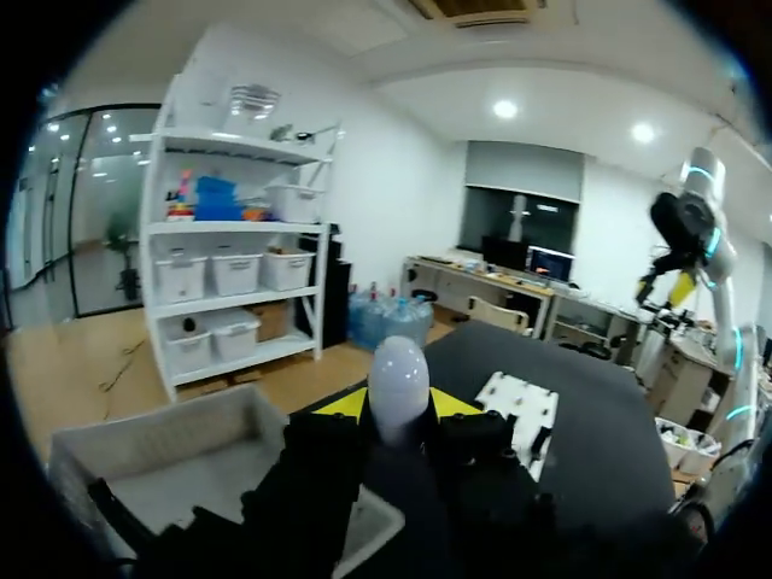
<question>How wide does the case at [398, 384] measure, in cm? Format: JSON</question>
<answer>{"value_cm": 2.4}</answer>
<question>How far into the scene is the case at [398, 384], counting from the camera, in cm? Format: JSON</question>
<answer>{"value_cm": 9.3}</answer>
